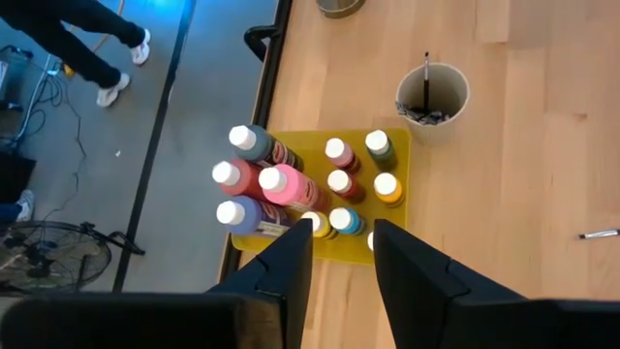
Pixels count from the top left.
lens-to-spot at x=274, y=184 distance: 0.36 meters
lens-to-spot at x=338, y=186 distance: 0.40 meters
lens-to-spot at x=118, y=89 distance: 2.06 meters
